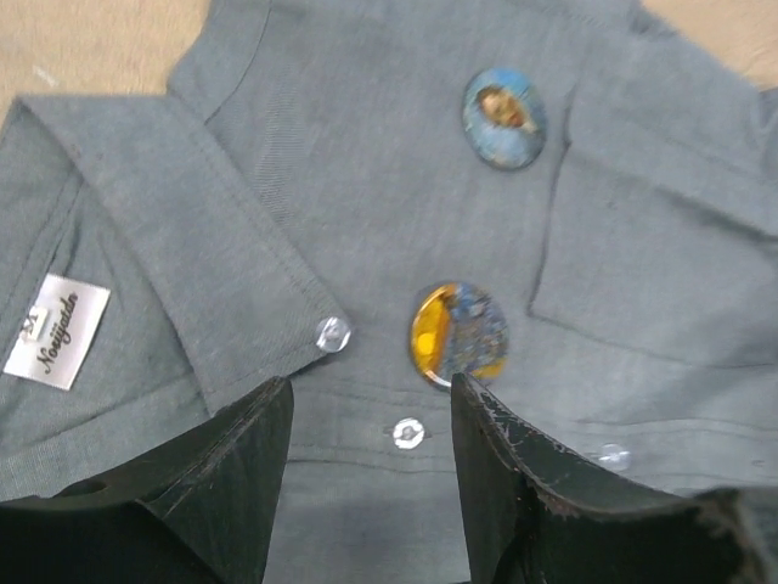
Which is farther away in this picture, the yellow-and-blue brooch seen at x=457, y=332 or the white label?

yellow-and-blue brooch

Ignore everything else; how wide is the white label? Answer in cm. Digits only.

2.2

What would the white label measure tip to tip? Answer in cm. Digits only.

3.3

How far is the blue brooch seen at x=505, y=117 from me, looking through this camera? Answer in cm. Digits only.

23.2

